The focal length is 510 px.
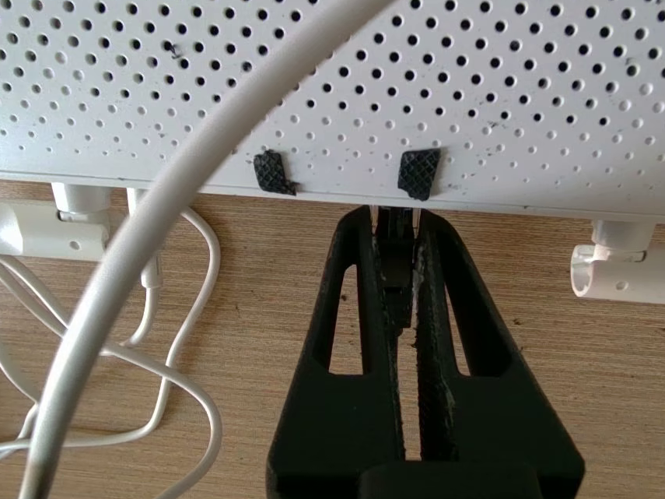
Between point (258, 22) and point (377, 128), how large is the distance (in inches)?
1.27

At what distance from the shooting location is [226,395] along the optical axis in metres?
0.182

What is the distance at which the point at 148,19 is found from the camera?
105 millimetres

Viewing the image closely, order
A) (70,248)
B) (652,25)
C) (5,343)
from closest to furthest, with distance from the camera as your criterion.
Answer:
(652,25), (70,248), (5,343)

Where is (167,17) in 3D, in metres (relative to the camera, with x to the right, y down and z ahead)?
(-0.034, -0.048, 0.104)

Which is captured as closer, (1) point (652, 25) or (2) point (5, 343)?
(1) point (652, 25)

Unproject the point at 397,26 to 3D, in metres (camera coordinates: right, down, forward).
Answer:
(0.013, -0.044, 0.100)

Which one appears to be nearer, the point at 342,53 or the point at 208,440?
the point at 342,53

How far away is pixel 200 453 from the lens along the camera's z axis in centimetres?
20.1

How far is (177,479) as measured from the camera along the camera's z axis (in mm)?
205

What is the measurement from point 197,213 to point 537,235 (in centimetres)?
10.5

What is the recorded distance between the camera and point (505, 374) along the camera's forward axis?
8.5cm

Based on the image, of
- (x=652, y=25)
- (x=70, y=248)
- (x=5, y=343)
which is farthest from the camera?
(x=5, y=343)

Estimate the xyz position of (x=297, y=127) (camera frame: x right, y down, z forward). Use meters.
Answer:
(-0.007, -0.026, 0.109)

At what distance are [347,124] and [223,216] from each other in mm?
65

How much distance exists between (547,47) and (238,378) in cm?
14.0

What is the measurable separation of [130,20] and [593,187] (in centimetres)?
10.4

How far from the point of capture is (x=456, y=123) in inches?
4.15

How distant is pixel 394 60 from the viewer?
103mm

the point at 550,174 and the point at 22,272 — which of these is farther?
the point at 22,272

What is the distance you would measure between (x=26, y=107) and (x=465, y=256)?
0.104 metres

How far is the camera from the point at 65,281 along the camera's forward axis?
0.570 feet

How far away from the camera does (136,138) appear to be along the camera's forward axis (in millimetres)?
114
